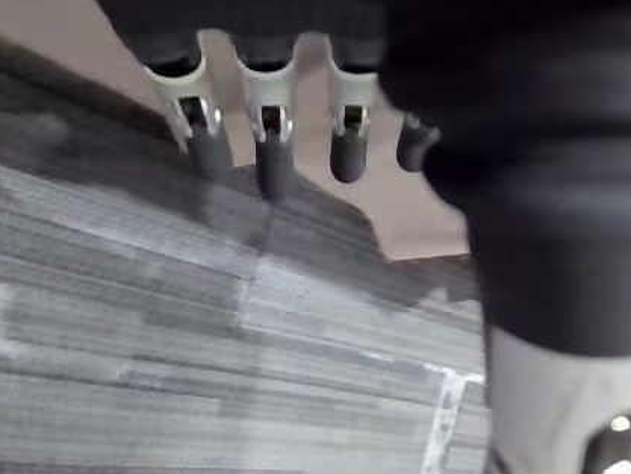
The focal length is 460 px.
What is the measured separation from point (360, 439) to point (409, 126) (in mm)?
804

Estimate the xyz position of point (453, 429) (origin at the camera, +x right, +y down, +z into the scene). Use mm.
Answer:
(304, 425, 986)

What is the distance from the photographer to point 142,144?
58.4 cm

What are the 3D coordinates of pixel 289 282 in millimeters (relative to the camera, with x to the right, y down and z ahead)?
(-40, 73, 720)

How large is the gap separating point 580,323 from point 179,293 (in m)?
0.60

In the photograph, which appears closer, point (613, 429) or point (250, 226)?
point (613, 429)

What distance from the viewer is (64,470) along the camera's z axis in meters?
0.55

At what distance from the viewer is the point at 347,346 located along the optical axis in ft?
2.62

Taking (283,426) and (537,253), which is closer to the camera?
(537,253)

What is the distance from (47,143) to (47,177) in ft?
0.13

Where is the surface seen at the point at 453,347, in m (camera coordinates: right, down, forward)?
(0.300, 0.242, 0.980)

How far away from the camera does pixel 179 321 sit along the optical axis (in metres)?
0.62

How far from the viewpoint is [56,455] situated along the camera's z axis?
0.55 meters

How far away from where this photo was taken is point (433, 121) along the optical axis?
0.211 ft

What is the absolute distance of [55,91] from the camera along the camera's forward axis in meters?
0.53

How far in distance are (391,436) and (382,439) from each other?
0.03 metres

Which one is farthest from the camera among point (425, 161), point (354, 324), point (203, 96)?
point (354, 324)

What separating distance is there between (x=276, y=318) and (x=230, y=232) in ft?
0.51

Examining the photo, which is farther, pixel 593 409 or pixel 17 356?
pixel 17 356

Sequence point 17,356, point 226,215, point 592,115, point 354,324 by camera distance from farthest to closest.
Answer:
point 354,324, point 226,215, point 17,356, point 592,115

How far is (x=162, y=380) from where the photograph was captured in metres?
0.61

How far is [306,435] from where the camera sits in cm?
75.7

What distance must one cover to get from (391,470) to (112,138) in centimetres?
77.2
